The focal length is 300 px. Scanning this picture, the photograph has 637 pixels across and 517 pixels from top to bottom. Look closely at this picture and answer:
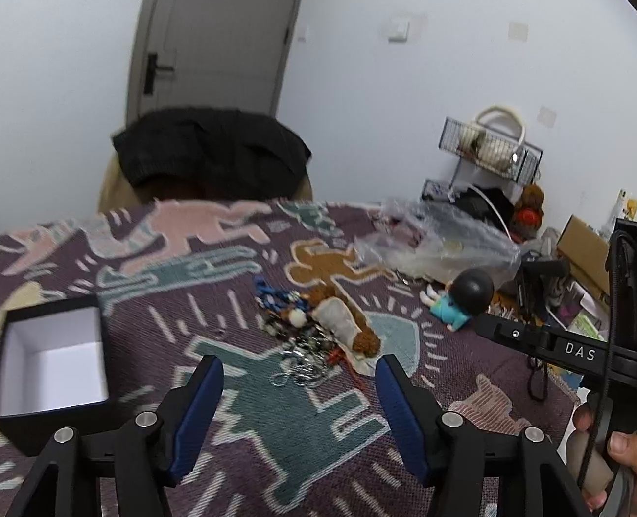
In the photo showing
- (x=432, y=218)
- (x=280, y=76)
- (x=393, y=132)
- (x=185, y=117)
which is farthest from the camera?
(x=280, y=76)

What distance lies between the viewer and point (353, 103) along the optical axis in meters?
1.196

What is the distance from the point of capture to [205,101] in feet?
4.684

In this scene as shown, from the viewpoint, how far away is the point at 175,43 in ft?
3.699

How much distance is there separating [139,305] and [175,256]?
0.107 metres

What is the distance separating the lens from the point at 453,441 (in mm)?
64

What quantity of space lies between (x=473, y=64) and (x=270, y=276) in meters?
0.934

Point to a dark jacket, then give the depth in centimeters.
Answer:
[211,150], 63.9 centimeters

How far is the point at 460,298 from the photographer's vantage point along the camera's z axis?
1.177ft

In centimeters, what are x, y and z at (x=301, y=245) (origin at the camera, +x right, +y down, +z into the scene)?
(-2.7, -2.0, 48.0)

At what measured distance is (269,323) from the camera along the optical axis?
312mm

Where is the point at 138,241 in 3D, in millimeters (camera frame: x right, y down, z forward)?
(-264, -29, 387)

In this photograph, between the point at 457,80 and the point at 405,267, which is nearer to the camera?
the point at 405,267

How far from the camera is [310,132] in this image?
1474mm

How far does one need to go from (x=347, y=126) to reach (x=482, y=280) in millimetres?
1093

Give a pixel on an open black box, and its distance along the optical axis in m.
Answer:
(49, 371), 0.176 m

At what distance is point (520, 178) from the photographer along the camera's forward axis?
63.4 centimetres

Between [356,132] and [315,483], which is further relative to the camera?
[356,132]

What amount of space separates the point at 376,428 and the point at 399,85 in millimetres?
1139
